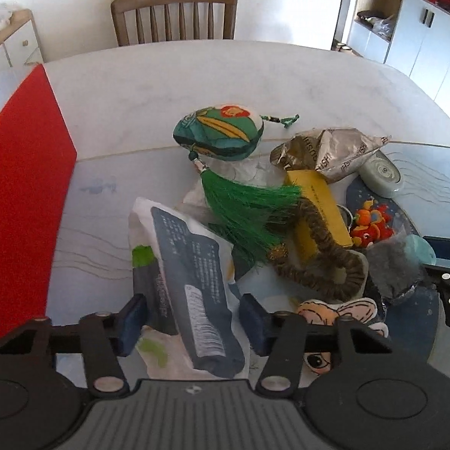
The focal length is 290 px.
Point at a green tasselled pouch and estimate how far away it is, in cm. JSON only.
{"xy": [218, 132], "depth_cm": 19.0}
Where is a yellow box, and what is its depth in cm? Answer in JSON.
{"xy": [319, 206], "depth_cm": 18.7}
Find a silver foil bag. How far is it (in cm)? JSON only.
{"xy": [328, 152], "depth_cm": 19.5}
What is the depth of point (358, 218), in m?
0.207
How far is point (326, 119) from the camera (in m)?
0.298
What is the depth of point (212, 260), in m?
0.147
